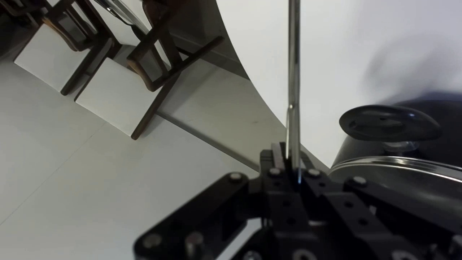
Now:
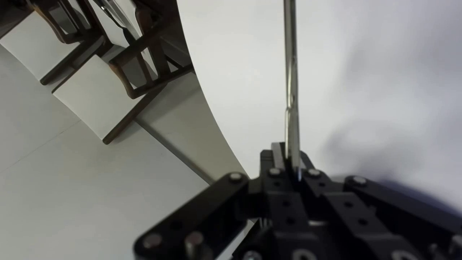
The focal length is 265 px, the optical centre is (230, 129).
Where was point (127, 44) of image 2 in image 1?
[137, 41]
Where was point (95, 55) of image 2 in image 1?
[107, 58]
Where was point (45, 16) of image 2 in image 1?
[55, 27]
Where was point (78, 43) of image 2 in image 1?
[88, 50]
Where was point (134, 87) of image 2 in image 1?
[152, 80]
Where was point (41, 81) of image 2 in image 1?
[61, 92]
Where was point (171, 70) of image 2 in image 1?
[183, 58]
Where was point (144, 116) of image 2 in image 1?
[164, 108]
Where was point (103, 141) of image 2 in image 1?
[131, 137]
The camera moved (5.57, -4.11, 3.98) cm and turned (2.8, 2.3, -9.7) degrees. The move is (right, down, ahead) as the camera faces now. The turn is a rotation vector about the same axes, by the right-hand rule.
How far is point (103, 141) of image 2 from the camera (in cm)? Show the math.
Same point in image 1: (131, 137)
Lens distortion: small
Without the rotation = (131, 137) rotated by (-2.8, -2.3, 9.7) degrees = (118, 132)
Disparity in x = 118 - 103 = 15 px
Pixels from centre = 118 - 230 = -112 px
Depth = (focal length * move right - pixels from centre * move ahead) / disparity = (265 * 5.57 - (-112) * 3.98) / 15 = (1476.05 - (-445.76)) / 15 = 1921.81 / 15 = 128.1 cm
